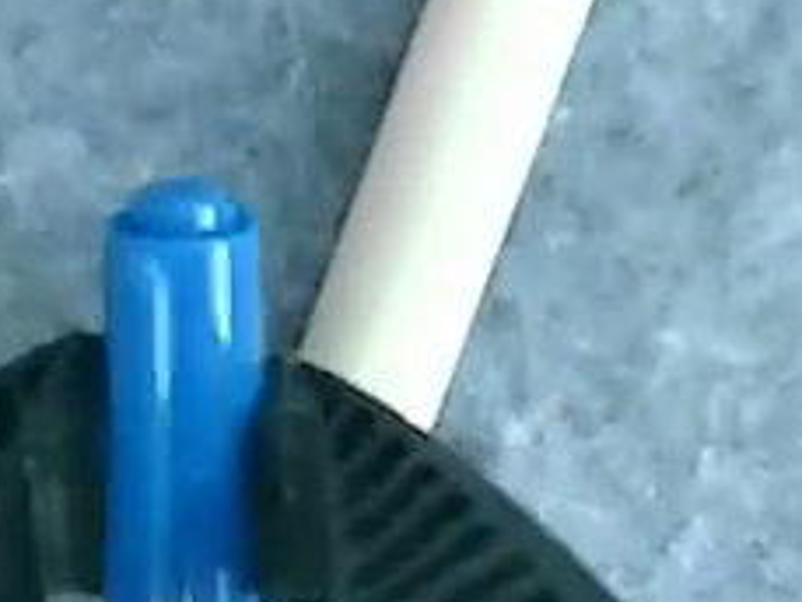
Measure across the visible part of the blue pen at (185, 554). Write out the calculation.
True size ≈ 1.1 cm
Edge pixels: (106, 554), (253, 554)
Size in the image = 253 - 106 = 147 px
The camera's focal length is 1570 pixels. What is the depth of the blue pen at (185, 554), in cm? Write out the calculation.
Depth = focal length * true size / size in the image = 1570 * 1.1 / 147 = 11.7 cm
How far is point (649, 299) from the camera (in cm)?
13.5
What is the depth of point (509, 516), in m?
0.104
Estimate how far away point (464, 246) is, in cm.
12.6
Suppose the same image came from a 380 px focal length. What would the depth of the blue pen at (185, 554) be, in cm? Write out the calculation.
Depth = focal length * true size / size in the image = 380 * 1.1 / 147 = 2.8 cm
